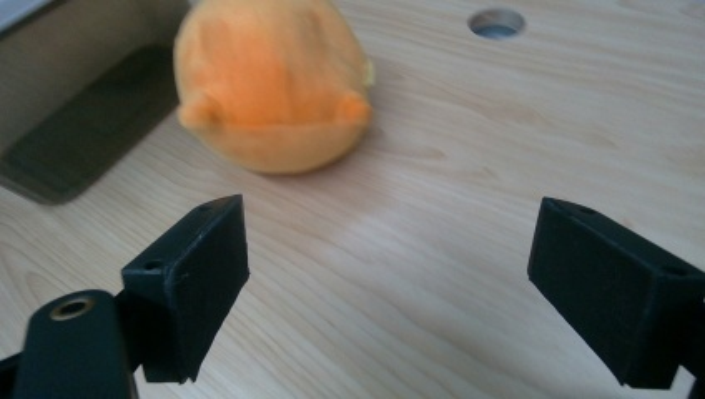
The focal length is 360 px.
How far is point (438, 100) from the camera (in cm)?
28.6
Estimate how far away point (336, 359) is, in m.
0.192
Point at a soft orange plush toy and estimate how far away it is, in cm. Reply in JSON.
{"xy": [273, 65], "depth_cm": 19.5}
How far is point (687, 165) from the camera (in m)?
0.223
